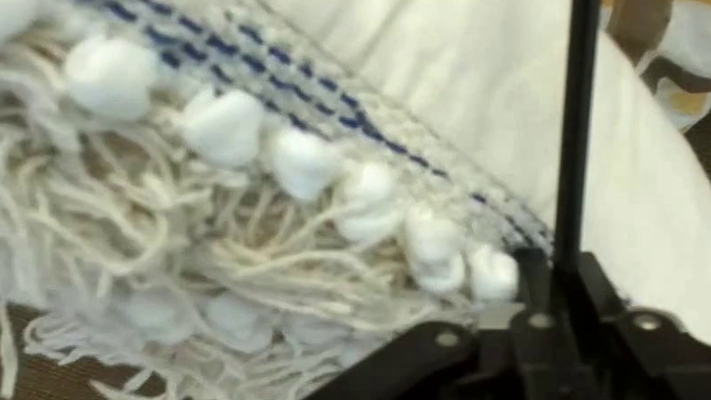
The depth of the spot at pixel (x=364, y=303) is 5.7 in.
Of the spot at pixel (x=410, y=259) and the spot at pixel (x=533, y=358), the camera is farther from the spot at pixel (x=410, y=259).
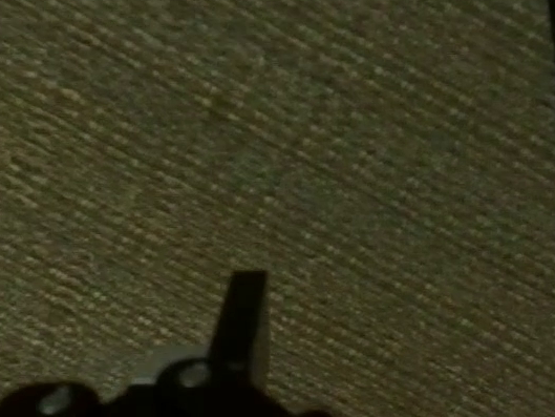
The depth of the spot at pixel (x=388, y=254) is 8.2 in.
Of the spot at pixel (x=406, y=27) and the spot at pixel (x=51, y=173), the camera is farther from the spot at pixel (x=51, y=173).
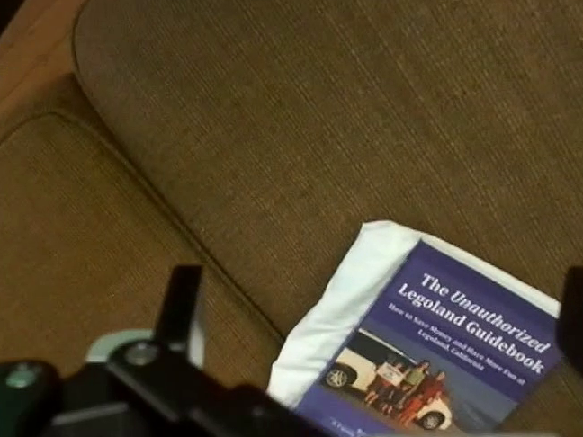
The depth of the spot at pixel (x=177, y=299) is 5.4 in.
